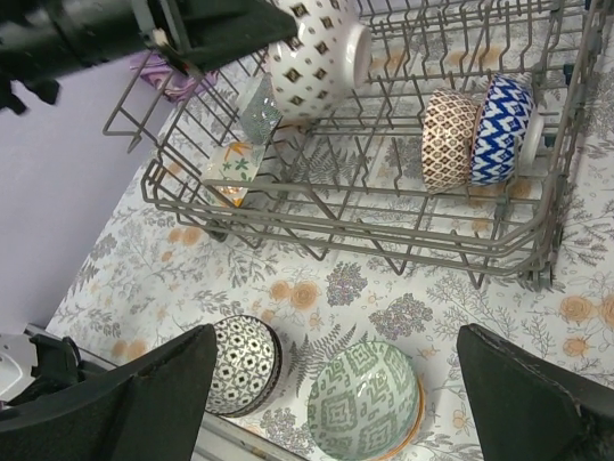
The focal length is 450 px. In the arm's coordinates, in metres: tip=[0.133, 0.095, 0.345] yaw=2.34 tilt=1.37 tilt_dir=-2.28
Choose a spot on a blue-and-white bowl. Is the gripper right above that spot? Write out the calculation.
Blue-and-white bowl: pixel (508, 106)
Where the gripper would land: (487, 443)
Offset right in the image ≈ 0.079 m
Offset up in the image ≈ 0.276 m
Image right, in the arm's axes = (cos(yaw), sin(yaw)) = (cos(2.34), sin(2.34)) = (-0.696, 0.718)
Image up, in the arm's axes = (-sin(yaw), cos(yaw)) = (-0.718, -0.696)
Move = offset right * image right + offset up * image up = 0.079 * (-0.696, 0.718) + 0.276 * (-0.718, -0.696) = (-0.253, -0.135) m
Goal = tip + move = (0.133, 0.095) + (-0.253, -0.135) = (-0.120, -0.040) m
Distance to move = sqrt((-0.253)^2 + (-0.135)^2) = 0.287 m
Lined up (within 0.02 m)? 0.287 >= 0.02, so no
